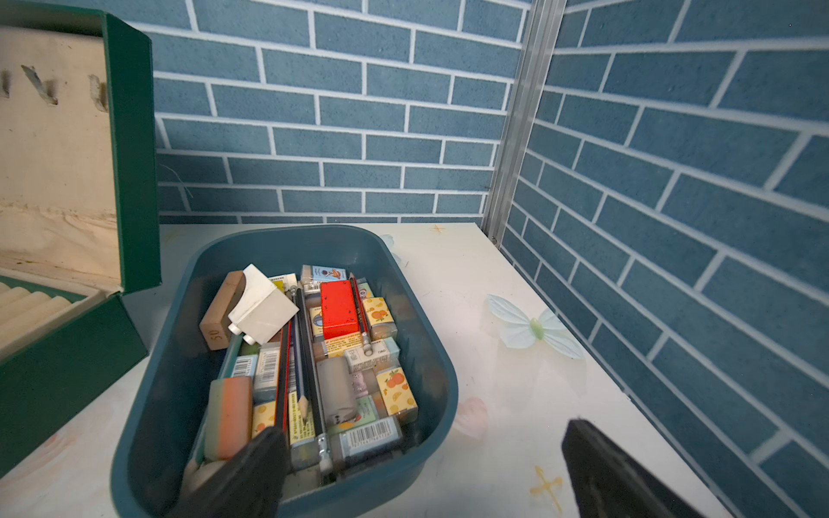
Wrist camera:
the box at column 79, row 213 offset left or right of the fingertips: 272 millimeters to the left
the box at column 79, row 213 distance along gripper axis: 161 millimeters
vertical fingertip jog to the box at column 79, row 213 in wrist frame: 22 millimeters up
